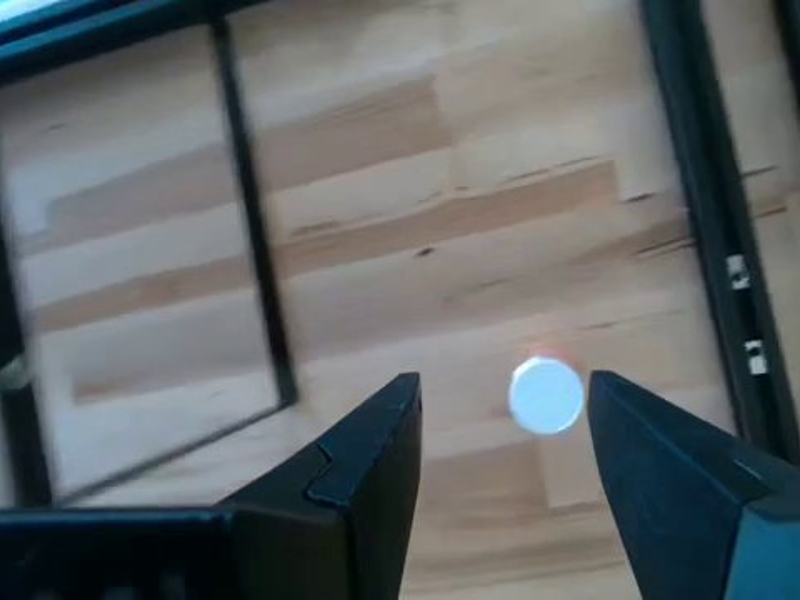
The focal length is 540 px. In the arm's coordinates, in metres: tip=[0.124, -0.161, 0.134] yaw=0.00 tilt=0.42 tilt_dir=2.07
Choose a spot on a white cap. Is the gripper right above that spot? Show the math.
White cap: at (545, 394)
Spot straight below the gripper: (542, 355)
Offset right in the image ≈ 0.002 m
Offset up in the image ≈ -0.013 m
Image right, in the arm's axes = (cos(yaw), sin(yaw)) = (cos(0.00), sin(0.00)) = (1.000, 0.000)
Image up, in the arm's axes = (-sin(yaw), cos(yaw)) = (0.000, 1.000)
Move = offset right × image right + offset up × image up = 0.002 × (1.000, 0.000) + (-0.013) × (0.000, 1.000) = (0.002, -0.013) m
Goal = tip + move = (0.124, -0.161) + (0.002, -0.013) = (0.126, -0.174) m
Length of the move = √(0.002² + (-0.013)²) = 0.013 m
Lined up (within 0.02 m)? 0.013 < 0.02, so yes
